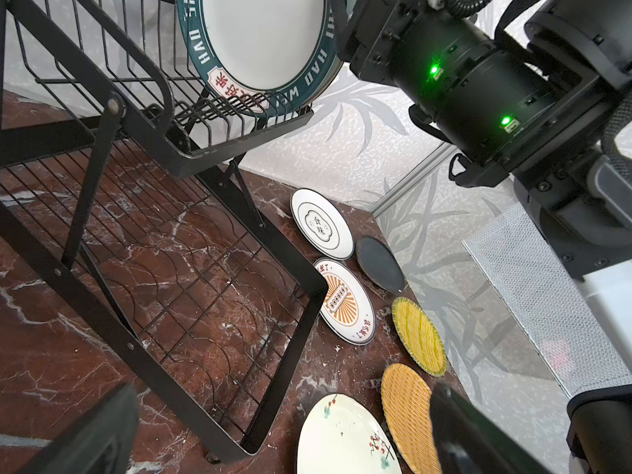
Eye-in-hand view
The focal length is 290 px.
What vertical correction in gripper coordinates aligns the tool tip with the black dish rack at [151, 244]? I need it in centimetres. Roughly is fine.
You'd move 12 centimetres down.
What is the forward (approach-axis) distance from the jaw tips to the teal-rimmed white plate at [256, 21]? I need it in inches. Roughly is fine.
About 14 inches along the axis.
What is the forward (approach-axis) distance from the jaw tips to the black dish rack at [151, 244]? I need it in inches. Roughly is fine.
About 12 inches along the axis.
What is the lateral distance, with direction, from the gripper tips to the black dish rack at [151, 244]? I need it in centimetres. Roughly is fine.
Maybe 19 centimetres to the left.
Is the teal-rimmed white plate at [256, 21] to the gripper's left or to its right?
The teal-rimmed white plate at [256, 21]? left.
